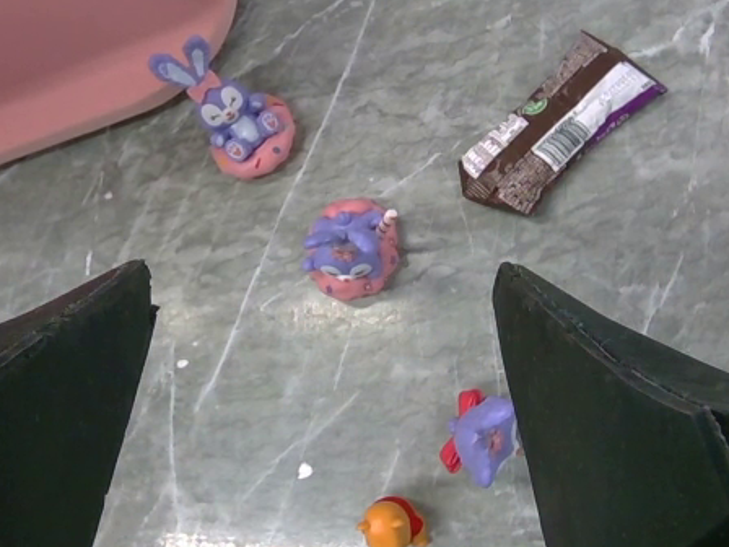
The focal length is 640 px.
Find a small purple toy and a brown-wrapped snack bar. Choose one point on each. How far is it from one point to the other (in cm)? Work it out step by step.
Small purple toy: at (482, 443), depth ~ 29.4 cm
Brown-wrapped snack bar: at (598, 88), depth ~ 37.1 cm
Offset in the image plane ~ 19.6 cm
Depth offset = 37.1 - 29.4 = 7.7 cm
Distance = sqrt(offset in the image plane**2 + depth offset**2) = sqrt(19.6**2 + 7.7**2) = 21.1 cm
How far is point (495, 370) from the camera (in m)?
0.36
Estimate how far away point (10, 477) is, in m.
0.09
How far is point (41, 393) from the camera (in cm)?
9.6
